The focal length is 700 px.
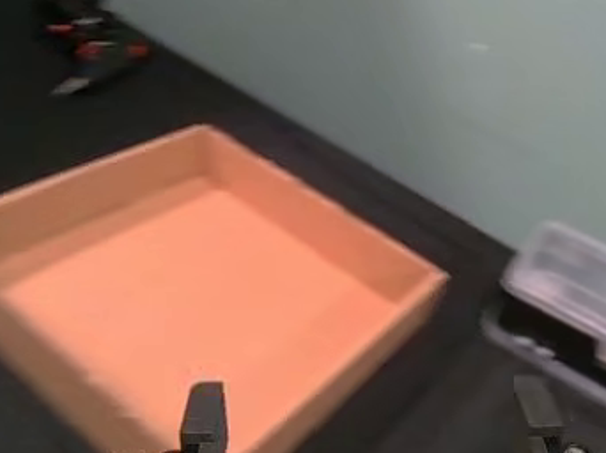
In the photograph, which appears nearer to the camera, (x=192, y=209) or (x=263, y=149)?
(x=192, y=209)

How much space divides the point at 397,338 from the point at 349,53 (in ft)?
1.81

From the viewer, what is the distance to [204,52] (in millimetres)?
1051

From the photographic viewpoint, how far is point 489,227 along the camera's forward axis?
2.778ft

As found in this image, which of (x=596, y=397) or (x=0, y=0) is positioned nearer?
(x=596, y=397)

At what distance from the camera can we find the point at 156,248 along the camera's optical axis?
435mm

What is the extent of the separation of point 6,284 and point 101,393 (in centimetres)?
12.1

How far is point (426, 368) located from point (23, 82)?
15.30 inches

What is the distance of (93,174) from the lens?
16.70 inches

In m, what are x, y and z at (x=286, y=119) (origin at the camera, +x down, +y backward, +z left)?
(-0.094, -0.607, 0.015)

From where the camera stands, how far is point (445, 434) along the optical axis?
0.38m

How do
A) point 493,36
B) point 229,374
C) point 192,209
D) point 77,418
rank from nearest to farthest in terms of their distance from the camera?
point 77,418 → point 229,374 → point 192,209 → point 493,36

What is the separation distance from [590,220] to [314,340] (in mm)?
478

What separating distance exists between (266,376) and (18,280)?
14.6 centimetres

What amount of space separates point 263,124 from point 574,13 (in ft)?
1.15

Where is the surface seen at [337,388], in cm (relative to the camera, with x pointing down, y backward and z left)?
(8.0, -35.3, -1.7)

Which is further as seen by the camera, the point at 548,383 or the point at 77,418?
the point at 548,383

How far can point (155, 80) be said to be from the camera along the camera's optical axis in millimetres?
613

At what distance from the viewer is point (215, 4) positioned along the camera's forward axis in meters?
1.00

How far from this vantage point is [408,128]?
2.845 ft

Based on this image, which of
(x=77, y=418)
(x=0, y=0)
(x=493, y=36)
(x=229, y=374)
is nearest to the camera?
(x=77, y=418)

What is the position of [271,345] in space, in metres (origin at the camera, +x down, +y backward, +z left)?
(0.066, -0.394, 0.017)

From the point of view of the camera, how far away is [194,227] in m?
0.46
